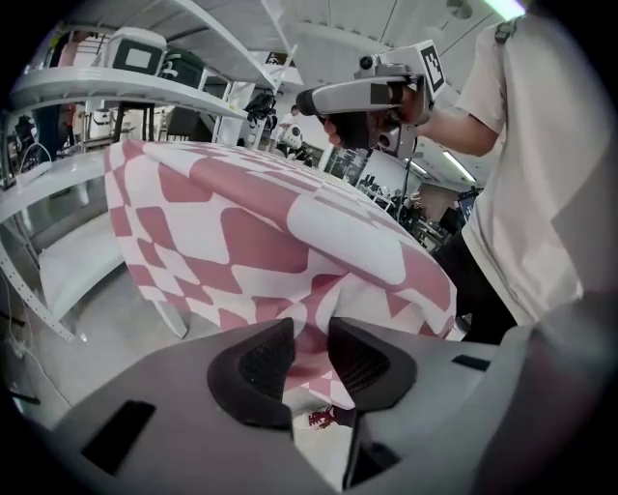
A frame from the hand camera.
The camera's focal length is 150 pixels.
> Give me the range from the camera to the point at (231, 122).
50.2 inches.
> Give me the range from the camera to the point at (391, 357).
2.0 inches.
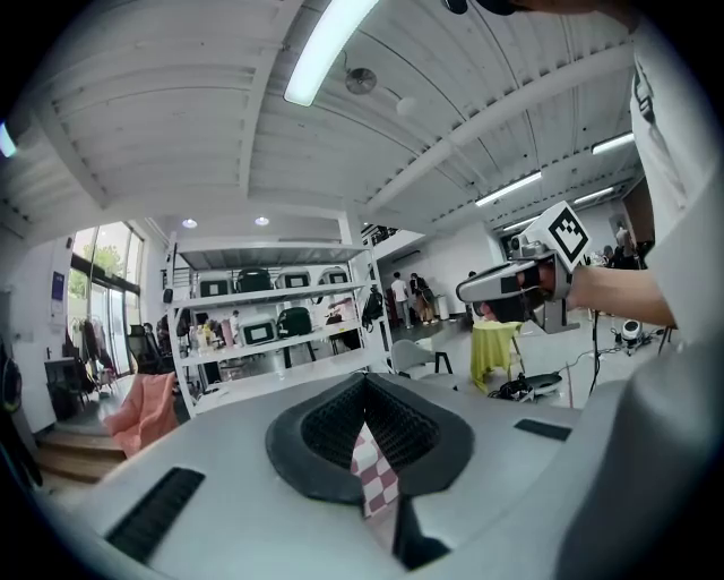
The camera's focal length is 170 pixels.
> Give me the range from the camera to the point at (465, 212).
125.6 inches.
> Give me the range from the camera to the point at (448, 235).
174.3 inches.
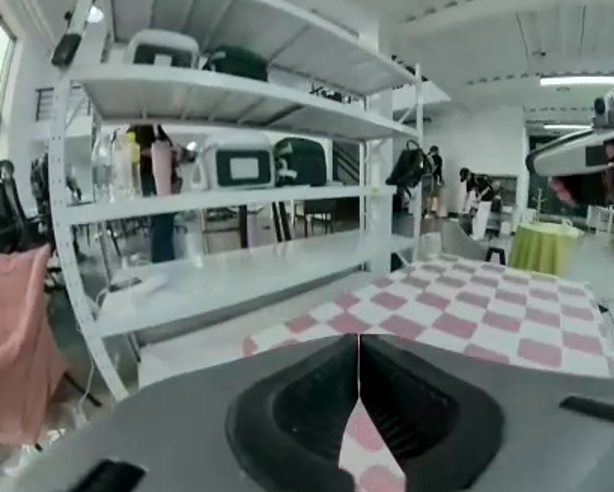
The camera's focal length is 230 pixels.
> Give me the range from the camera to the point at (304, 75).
55.5 inches.
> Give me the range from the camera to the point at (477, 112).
128.4 inches.
